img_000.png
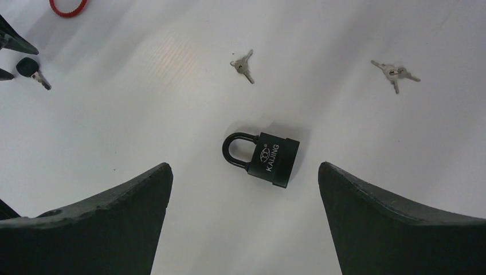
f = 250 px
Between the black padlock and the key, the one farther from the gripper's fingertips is the key.
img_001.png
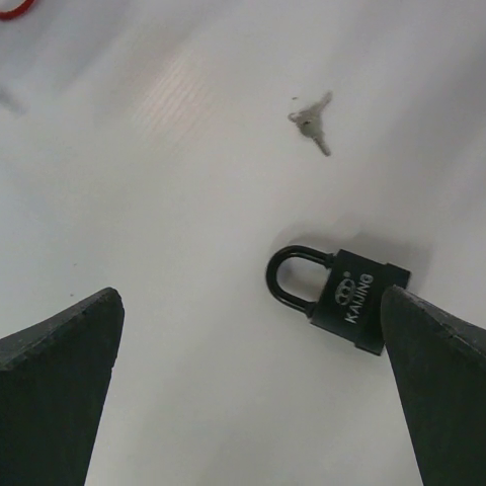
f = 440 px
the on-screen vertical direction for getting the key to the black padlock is down
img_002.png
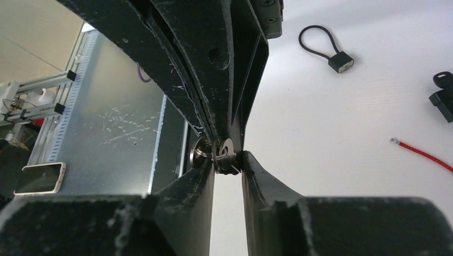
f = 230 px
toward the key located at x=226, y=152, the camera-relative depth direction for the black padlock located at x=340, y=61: closer
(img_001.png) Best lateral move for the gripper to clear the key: left.
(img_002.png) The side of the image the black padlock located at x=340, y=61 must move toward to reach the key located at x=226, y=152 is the left.
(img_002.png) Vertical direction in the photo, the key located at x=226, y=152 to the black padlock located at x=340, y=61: up.
